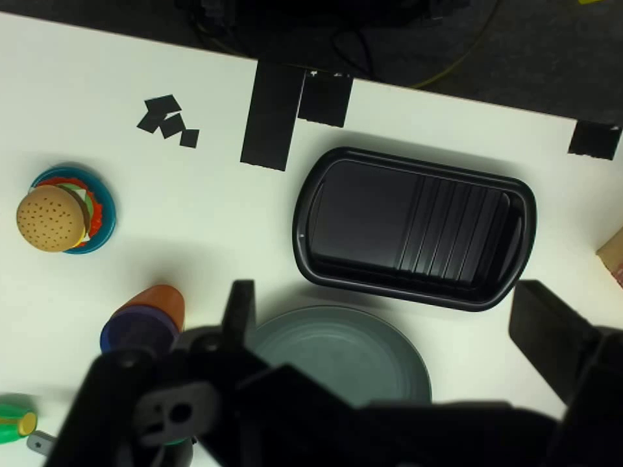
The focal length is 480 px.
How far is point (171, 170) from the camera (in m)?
0.517
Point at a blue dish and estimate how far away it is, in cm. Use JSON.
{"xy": [109, 214], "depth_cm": 52.4}
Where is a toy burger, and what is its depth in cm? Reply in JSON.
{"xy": [54, 217], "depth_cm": 47.1}
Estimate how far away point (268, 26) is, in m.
1.236
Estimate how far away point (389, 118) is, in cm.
49.9
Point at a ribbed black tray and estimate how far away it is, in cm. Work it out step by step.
Position in the image: (413, 229)
Endpoints: (295, 208), (531, 251)
Size in the image = sqrt((531 - 295)^2 + (251 - 208)^2) = 240 px
Real size ≈ 26.1 cm
Depth = focal length * real size / size in the image = 480 * 26.1 / 240 = 52.2 cm
